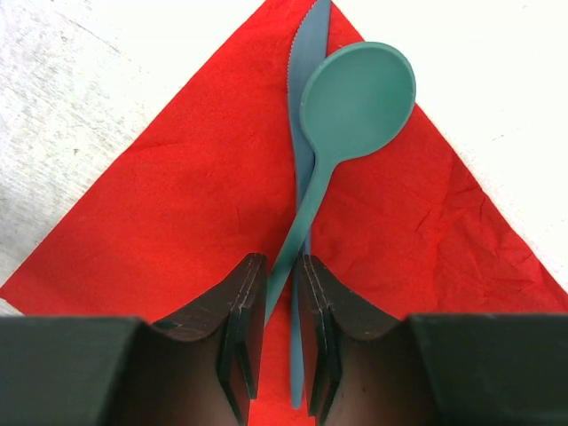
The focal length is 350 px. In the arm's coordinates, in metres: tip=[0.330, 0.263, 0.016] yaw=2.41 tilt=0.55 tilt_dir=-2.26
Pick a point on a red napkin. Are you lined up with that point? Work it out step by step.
Red napkin: at (200, 195)
Going straight down, the gripper lands at: (275, 252)
Offset right in the image ≈ -0.033 m
Offset up in the image ≈ 0.023 m
Image right, in the arm's axes = (cos(yaw), sin(yaw)) = (cos(2.41), sin(2.41)) = (-0.744, 0.668)
Image up, in the arm's axes = (-sin(yaw), cos(yaw)) = (-0.668, -0.744)
Move = offset right × image right + offset up × image up = -0.033 × (-0.744, 0.668) + 0.023 × (-0.668, -0.744) = (0.009, -0.039) m
New position = tip + move = (0.330, 0.263) + (0.009, -0.039) = (0.339, 0.224) m
Distance to move = √(0.009² + (-0.039)²) = 0.040 m
Lined up (within 0.02 m)? 0.040 ≥ 0.02, so no
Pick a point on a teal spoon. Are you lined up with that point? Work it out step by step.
Teal spoon: at (359, 95)
Going straight down, the gripper lands at: (275, 252)
Offset right in the image ≈ 0.031 m
Offset up in the image ≈ 0.066 m
Image right, in the arm's axes = (cos(yaw), sin(yaw)) = (cos(2.41), sin(2.41)) = (-0.744, 0.668)
Image up, in the arm's axes = (-sin(yaw), cos(yaw)) = (-0.668, -0.744)
Move = offset right × image right + offset up × image up = 0.031 × (-0.744, 0.668) + 0.066 × (-0.668, -0.744) = (-0.067, -0.028) m
New position = tip + move = (0.330, 0.263) + (-0.067, -0.028) = (0.263, 0.235) m
Distance to move = √((-0.067)² + (-0.028)²) = 0.073 m
Lined up (within 0.02 m)? 0.073 ≥ 0.02, so no
